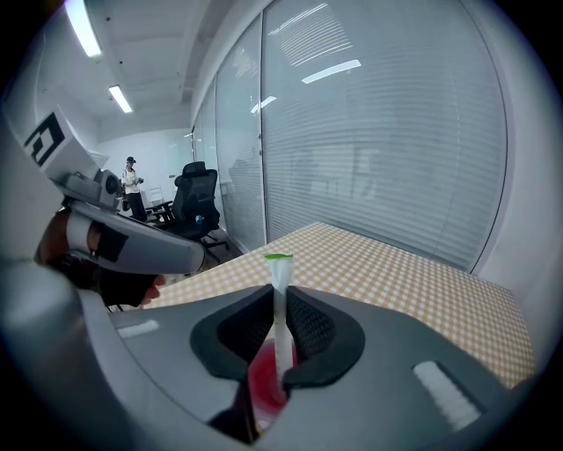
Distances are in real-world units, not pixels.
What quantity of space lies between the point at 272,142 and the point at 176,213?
5.059 ft

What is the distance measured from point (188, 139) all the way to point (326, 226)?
15.813 ft

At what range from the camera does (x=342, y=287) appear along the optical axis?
232 mm

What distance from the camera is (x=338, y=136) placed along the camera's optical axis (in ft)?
1.412

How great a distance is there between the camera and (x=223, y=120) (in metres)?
1.165

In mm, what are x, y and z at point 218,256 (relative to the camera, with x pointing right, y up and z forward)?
(-807, -455, 1583)

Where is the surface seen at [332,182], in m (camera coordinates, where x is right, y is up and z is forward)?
(0.207, 0.155, 0.505)

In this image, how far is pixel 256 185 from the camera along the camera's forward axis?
946 mm

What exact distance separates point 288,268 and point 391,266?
316 millimetres

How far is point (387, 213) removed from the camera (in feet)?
1.225

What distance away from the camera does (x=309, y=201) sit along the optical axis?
0.624 metres

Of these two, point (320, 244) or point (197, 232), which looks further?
point (197, 232)

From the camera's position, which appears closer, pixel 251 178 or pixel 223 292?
pixel 223 292

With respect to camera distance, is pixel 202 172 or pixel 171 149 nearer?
pixel 202 172

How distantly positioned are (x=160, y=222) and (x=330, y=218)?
6.390ft

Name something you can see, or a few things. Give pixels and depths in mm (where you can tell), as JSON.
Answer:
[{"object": "white straw", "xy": [281, 309], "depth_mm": 99}, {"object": "red cup", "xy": [264, 388]}, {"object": "black office chair", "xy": [195, 199]}]

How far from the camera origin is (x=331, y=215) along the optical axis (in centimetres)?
54.8

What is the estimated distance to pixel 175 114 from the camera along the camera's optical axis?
8.780 ft
